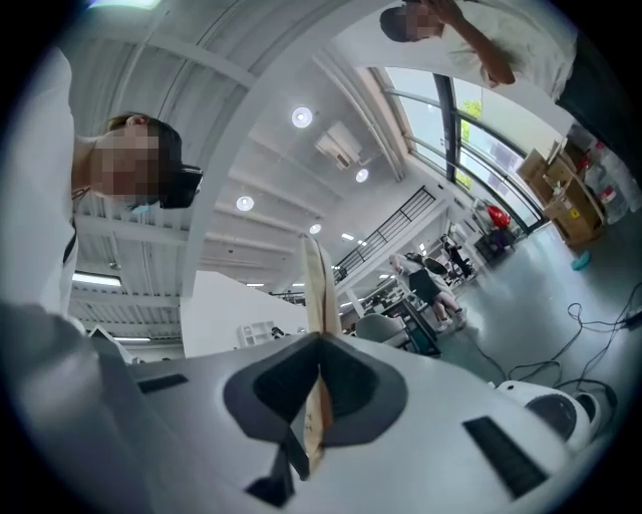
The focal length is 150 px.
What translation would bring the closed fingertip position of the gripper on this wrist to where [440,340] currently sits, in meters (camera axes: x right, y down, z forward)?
(1.506, 1.012, 1.403)

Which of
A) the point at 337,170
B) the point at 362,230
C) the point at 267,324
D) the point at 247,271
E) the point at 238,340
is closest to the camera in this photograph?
the point at 238,340

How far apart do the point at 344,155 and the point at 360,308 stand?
5929 mm

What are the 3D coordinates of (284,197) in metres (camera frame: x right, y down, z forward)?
(-1.670, -2.549, 5.970)

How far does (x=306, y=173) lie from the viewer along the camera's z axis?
550.7cm

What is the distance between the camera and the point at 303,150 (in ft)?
14.901

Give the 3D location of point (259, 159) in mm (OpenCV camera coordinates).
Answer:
(-2206, -3363, 4367)

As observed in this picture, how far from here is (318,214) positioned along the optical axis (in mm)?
7425

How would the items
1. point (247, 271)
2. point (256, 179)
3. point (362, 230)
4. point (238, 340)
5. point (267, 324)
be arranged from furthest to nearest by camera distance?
point (247, 271), point (362, 230), point (256, 179), point (267, 324), point (238, 340)

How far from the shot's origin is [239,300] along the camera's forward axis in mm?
3946

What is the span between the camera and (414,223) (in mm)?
5171

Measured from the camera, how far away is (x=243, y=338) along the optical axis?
10.629ft

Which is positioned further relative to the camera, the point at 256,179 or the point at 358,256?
the point at 358,256

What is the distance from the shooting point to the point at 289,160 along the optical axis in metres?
4.704

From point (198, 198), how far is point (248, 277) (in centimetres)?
839.3

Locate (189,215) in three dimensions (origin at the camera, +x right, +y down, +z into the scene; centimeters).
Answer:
(-174.4, -55.1, 152.7)

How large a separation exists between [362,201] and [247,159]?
5.213 meters

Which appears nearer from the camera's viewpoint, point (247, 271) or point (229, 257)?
point (229, 257)

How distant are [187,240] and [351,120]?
547.6 centimetres

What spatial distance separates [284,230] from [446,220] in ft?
25.389

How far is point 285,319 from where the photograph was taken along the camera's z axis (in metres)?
4.593

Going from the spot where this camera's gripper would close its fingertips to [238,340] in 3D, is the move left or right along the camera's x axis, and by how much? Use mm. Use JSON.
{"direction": "left", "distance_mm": 2119}

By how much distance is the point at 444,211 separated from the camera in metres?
4.679

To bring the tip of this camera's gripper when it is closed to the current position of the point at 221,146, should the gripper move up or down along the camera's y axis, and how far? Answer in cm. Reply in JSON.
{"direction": "up", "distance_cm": 107.3}

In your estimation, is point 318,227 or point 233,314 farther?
point 318,227

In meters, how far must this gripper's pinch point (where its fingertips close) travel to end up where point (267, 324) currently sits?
4.649

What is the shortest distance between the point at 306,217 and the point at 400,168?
16.029 feet
